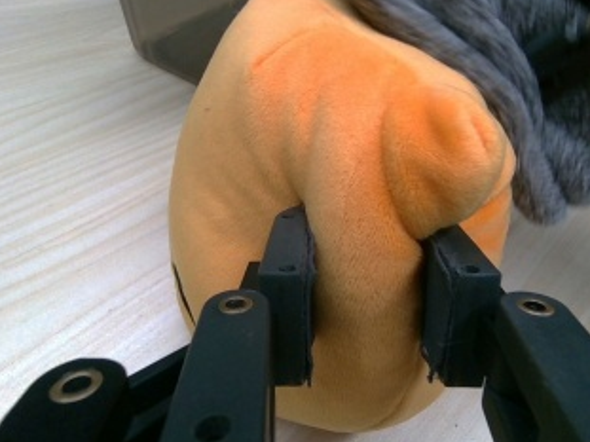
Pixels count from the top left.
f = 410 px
Question: Compute the depth of the orange plush toy @ (342,137) in camera coordinates.
Answer: 9 centimetres.

Question: Would you say the spot at pixel (551,255) or the spot at pixel (439,63) is farther from the camera?
Answer: The spot at pixel (551,255).

Question: Which is closest to the camera between the spot at pixel (458,348) and the spot at pixel (247,239)?
Answer: The spot at pixel (458,348).

